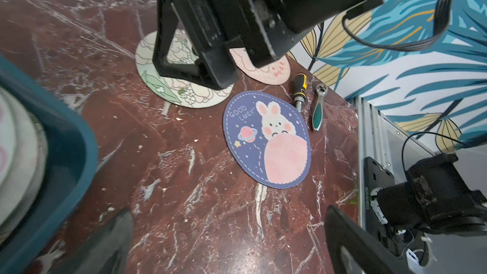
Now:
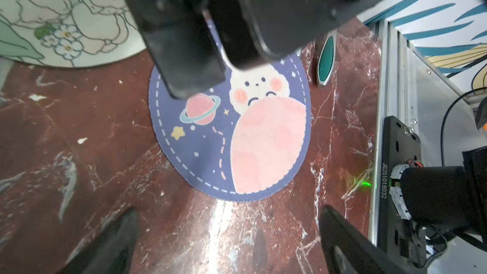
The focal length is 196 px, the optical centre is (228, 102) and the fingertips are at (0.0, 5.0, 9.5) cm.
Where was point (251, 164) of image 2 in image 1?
[276, 168]
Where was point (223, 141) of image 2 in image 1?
[260, 152]
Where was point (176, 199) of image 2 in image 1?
[238, 177]
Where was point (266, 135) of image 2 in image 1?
[283, 154]
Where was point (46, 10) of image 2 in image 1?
[181, 83]
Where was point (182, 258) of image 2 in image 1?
[242, 208]
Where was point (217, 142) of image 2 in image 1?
[257, 152]
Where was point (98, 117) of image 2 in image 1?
[202, 131]
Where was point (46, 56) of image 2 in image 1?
[182, 102]
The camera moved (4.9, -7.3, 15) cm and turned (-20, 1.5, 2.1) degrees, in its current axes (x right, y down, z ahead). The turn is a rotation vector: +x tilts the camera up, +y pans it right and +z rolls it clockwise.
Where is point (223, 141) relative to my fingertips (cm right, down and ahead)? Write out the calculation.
Match in image 1: (260, 152)
Lens distortion: small
Corrected for the turn = (260, 152) rotated by (20, -1.5, -2.1) degrees = (254, 81)
Disparity in y = 81 − 141 = -60 px
Pixels from centre = 81 − 102 = -21 px
Depth = (focal length × move down − pixels from centre × move ahead) ÷ disparity = (196 × (-7.3) − (-21) × 15) ÷ (-60) = (-1430.8 − (-315)) ÷ (-60) = -1115.8 ÷ (-60) = 18.6 cm
Right of the camera ≈ -0.5 cm
Down from the camera ≈ 3.5 cm
Offset = (right, down, depth) − fingertips = (-0.5, 3.5, 18.6) − (0.0, 5.0, 9.5) = (-0.5, -1.5, 9.1) cm
Would closing now pinch that exact spot? no
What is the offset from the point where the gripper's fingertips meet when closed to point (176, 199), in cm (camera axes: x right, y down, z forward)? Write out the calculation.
Match in image 1: (238, 177)
Lens distortion: small
Corrected for the turn = (238, 177) rotated by (20, -1.5, -2.1) degrees = (234, 105)
Disparity in y = 105 − 199 = -94 px
Pixels from centre = 105 − 102 = 3 px
Depth = (focal length × move down − pixels from centre × move ahead) ÷ disparity = (196 × (-7.3) − 3 × 15) ÷ (-94) = (-1430.8 − 45) ÷ (-94) = -1475.8 ÷ (-94) = 15.7 cm
Right of the camera ≈ -4.1 cm
Down from the camera ≈ 7.3 cm
Offset = (right, down, depth) − fingertips = (-4.1, 7.3, 15.7) − (0.0, 5.0, 9.5) = (-4.1, 2.3, 6.2) cm
Would closing now pinch that exact spot? no
